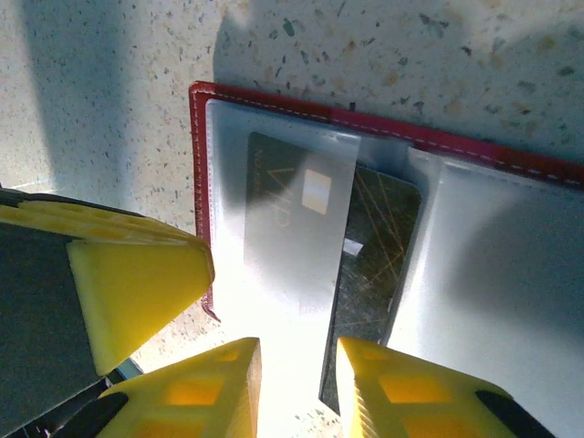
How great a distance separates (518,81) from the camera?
0.220 feet

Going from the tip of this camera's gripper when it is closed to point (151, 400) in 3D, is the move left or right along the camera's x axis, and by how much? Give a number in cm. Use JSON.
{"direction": "left", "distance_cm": 2.6}

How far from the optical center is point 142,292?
95mm

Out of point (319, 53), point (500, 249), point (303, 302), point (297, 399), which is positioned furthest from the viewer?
point (297, 399)

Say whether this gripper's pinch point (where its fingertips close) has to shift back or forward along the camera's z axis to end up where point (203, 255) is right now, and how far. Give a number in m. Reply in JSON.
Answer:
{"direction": "forward", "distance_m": 0.018}

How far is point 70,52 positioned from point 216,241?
0.151 meters

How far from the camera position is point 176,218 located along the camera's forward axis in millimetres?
176

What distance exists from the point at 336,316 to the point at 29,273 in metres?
0.080

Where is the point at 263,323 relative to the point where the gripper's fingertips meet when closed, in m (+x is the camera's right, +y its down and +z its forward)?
(-0.013, 0.004, 0.043)

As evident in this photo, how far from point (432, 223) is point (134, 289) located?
0.249 ft

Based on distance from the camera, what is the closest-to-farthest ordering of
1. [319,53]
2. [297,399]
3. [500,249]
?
[500,249]
[319,53]
[297,399]

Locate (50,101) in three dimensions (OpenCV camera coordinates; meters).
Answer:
(-0.168, -0.084, 0.245)

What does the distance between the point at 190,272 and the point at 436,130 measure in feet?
0.253

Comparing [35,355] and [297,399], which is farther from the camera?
[297,399]

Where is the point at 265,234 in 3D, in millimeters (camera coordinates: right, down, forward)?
(-9, 4, 117)

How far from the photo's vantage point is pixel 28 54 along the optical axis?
0.244 meters

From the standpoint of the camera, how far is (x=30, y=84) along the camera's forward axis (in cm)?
26.3

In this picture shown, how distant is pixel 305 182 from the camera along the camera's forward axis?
9.7 centimetres

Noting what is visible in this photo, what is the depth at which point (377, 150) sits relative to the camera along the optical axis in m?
0.081

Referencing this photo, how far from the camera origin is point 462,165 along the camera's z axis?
0.233 feet

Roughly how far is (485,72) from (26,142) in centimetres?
38.1

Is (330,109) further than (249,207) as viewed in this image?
No

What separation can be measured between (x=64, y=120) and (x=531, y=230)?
0.273m

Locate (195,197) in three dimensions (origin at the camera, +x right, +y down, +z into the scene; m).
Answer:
(-0.041, -0.011, 0.150)

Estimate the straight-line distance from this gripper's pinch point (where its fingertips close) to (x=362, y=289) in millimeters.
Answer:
24

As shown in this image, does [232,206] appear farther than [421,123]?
Yes

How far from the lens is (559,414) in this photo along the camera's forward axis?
0.073m
